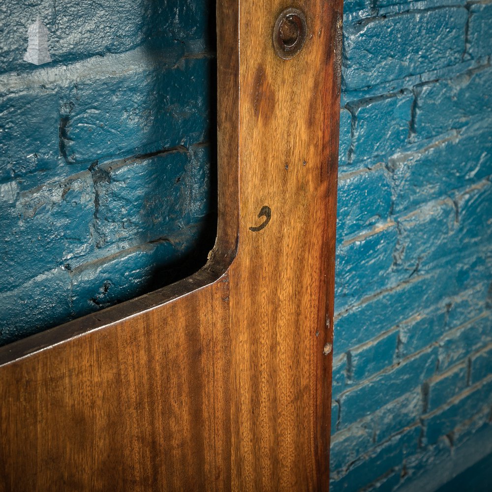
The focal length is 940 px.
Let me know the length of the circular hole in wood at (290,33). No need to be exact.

My estimate is 4 centimetres.

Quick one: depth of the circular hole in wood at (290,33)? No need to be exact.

Approximately 75 centimetres.

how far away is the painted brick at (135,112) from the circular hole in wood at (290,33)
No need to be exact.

Around 15 centimetres, point to point.

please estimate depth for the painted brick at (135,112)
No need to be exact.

Maybe 81 centimetres.

